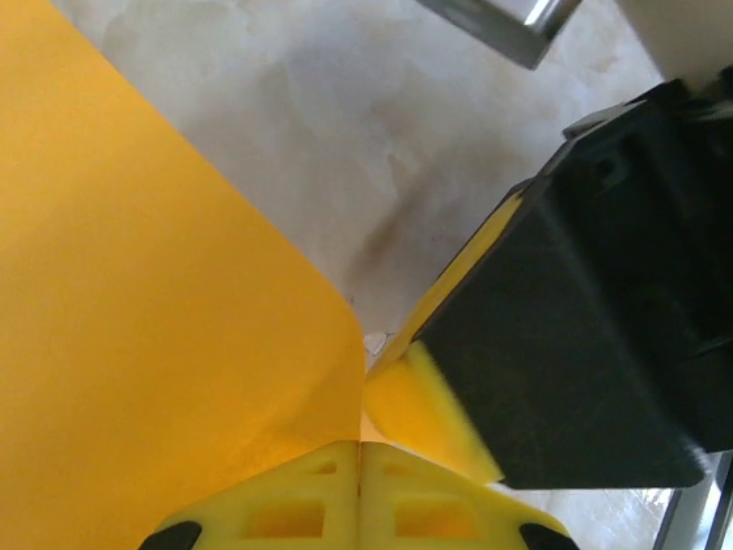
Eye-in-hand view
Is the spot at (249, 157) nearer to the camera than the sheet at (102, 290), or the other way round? sheet at (102, 290)
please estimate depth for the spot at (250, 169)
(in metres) 0.146
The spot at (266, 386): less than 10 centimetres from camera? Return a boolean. False
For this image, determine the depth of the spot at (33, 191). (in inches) 4.6
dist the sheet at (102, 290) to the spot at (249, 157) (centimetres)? 5.3
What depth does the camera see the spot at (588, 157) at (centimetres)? 8.7
